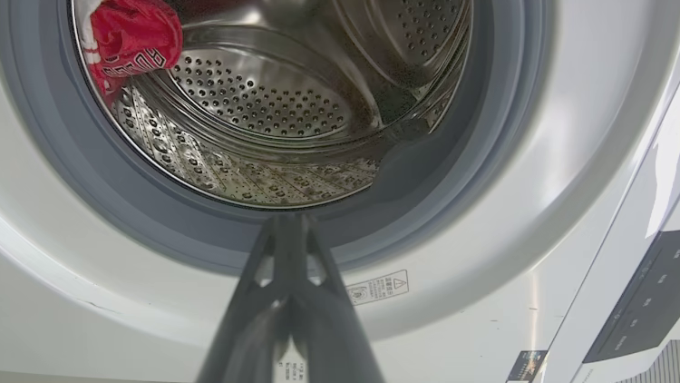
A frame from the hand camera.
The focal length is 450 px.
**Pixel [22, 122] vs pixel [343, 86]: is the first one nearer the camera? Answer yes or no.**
Yes.

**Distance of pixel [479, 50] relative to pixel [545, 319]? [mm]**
Approximately 236 mm.

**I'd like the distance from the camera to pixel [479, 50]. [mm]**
Approximately 282 mm.

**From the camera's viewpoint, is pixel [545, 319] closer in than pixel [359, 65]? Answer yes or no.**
Yes.

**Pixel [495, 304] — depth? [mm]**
Approximately 372 mm.

